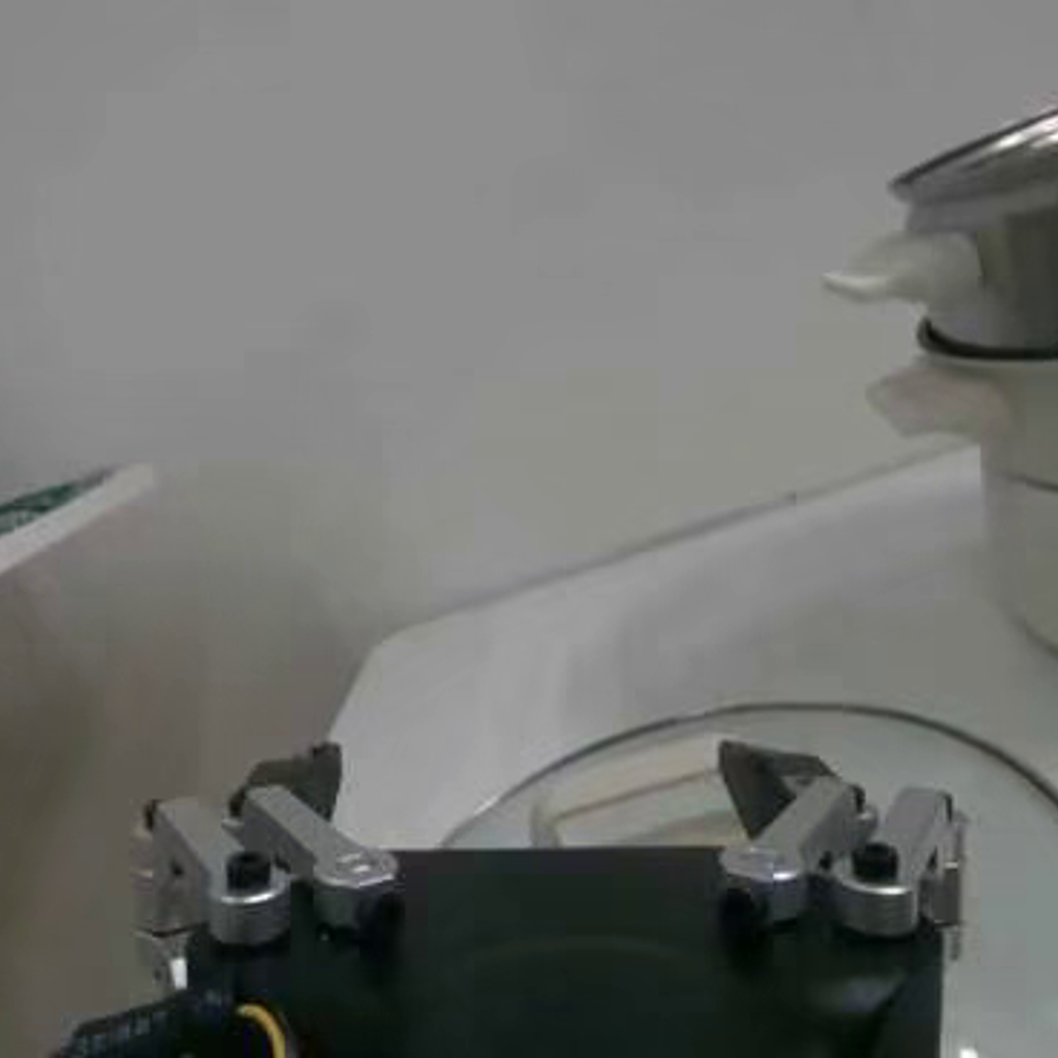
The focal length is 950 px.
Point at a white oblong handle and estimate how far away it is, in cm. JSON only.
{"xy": [918, 268], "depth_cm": 36.9}
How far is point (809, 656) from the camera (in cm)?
50.2
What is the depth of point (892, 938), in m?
0.149
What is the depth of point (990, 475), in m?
0.421
